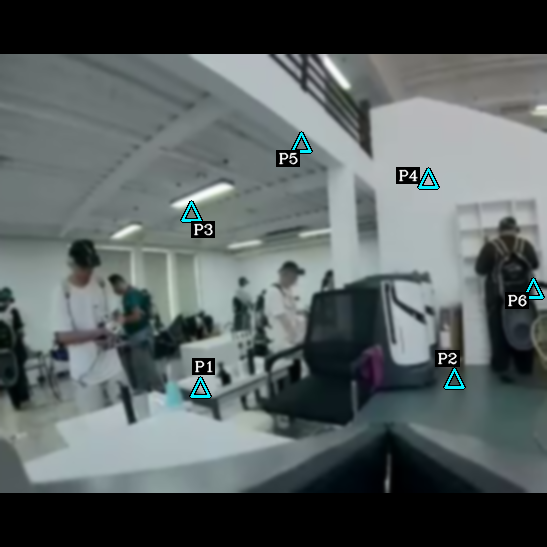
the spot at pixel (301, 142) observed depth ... 2.7 m.
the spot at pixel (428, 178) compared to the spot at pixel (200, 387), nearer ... The spot at pixel (200, 387).
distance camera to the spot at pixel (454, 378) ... 2.2 m.
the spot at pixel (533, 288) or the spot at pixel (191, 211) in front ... The spot at pixel (533, 288).
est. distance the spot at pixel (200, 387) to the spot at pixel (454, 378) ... 2.3 m.
